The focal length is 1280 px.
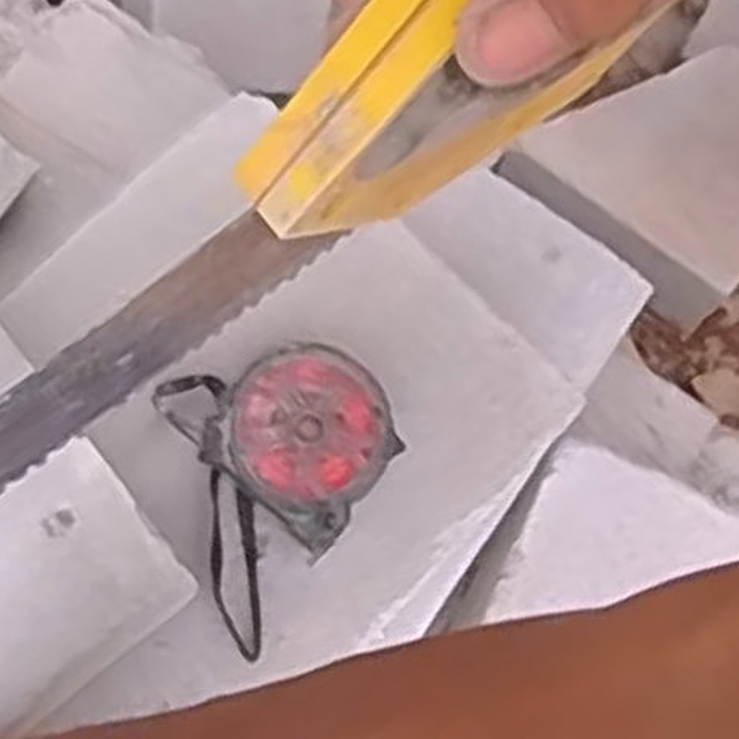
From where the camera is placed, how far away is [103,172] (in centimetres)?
69.5

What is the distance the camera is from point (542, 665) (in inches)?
9.57

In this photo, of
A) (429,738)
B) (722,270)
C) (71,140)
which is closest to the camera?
(429,738)

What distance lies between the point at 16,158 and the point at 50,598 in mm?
293

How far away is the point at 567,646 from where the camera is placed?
0.812ft

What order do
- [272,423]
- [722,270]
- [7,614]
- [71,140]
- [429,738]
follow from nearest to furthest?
[429,738]
[7,614]
[272,423]
[71,140]
[722,270]

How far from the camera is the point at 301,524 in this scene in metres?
0.47

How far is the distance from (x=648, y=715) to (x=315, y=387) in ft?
0.90

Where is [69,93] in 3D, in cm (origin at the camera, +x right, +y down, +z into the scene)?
(-16.9, -15.6, 70.6)

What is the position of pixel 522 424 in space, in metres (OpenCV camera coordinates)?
(0.061, 0.022, 0.525)

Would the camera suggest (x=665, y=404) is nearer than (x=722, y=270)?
Yes

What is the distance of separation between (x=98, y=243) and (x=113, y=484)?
128 mm

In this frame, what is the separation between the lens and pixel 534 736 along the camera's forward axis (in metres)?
0.22

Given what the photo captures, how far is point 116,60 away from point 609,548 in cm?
38.0

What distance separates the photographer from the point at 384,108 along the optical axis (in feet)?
0.92

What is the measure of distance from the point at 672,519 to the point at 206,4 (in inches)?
19.26

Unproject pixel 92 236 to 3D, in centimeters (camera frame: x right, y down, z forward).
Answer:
(-11.3, -5.4, 51.4)

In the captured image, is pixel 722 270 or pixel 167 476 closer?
pixel 167 476

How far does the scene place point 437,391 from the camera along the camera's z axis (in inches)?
20.35

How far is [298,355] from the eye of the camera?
1.541ft

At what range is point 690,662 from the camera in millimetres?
217

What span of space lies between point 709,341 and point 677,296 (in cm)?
7.0

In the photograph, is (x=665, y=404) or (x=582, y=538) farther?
(x=665, y=404)
